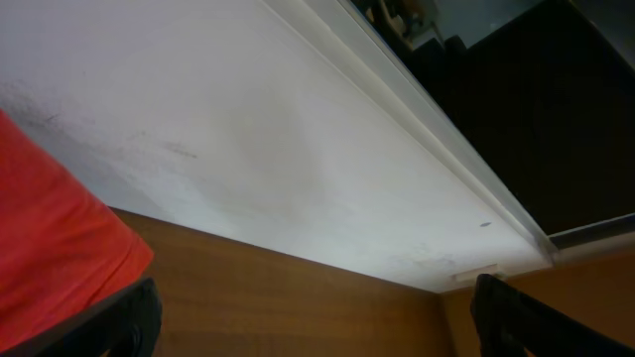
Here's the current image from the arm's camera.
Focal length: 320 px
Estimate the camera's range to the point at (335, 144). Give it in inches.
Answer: The depth is 14.0 inches.
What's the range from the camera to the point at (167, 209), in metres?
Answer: Approximately 0.452 metres.
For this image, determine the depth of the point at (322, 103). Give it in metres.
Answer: Approximately 0.301 metres.
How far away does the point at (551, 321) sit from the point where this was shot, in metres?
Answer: 0.065 metres.
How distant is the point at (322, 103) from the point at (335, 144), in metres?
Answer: Straight line: 0.064 metres.
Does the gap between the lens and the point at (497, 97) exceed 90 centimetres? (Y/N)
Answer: Y
